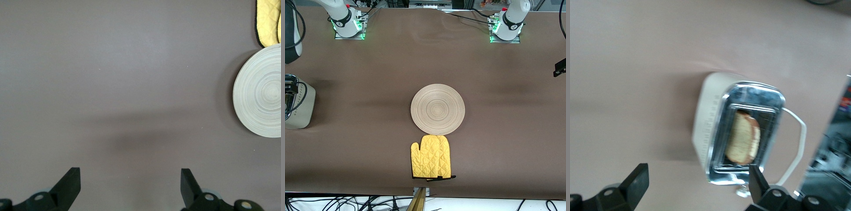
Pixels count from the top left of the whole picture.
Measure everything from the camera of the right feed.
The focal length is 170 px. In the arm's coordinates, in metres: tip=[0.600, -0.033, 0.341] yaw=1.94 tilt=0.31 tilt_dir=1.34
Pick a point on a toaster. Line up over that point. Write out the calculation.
Toaster: pixel (715, 127)
Where the gripper would land: (675, 94)
Gap right in the image ≈ 0.067 m
Gap up in the image ≈ -0.039 m
Image right, in the arm's axes = (cos(yaw), sin(yaw)) = (cos(1.94), sin(1.94)) = (-0.361, 0.933)
Image up, in the arm's axes = (-sin(yaw), cos(yaw)) = (-0.933, -0.361)
Move = gap right × image right + gap up × image up = 0.067 × (-0.361, 0.933) + (-0.039) × (-0.933, -0.361) = (0.012, 0.077) m
Target = tip + move = (0.600, -0.033) + (0.012, 0.077) = (0.612, 0.044) m
Distance to move = √(0.012² + 0.077²) = 0.078 m
Lined up before moving (within 0.02 m)? 0.078 ≥ 0.02, so no
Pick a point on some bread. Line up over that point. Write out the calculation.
Bread: pixel (744, 138)
Where the gripper would land: (675, 94)
Gap right in the image ≈ 0.123 m
Gap up in the image ≈ -0.060 m
Image right, in the arm's axes = (cos(yaw), sin(yaw)) = (cos(1.94), sin(1.94)) = (-0.361, 0.933)
Image up, in the arm's axes = (-sin(yaw), cos(yaw)) = (-0.933, -0.361)
Move = gap right × image right + gap up × image up = 0.123 × (-0.361, 0.933) + (-0.060) × (-0.933, -0.361) = (0.012, 0.136) m
Target = tip + move = (0.600, -0.033) + (0.012, 0.136) = (0.612, 0.103) m
Distance to move = √(0.012² + 0.136²) = 0.137 m
Lined up before moving (within 0.02 m)? 0.137 ≥ 0.02, so no
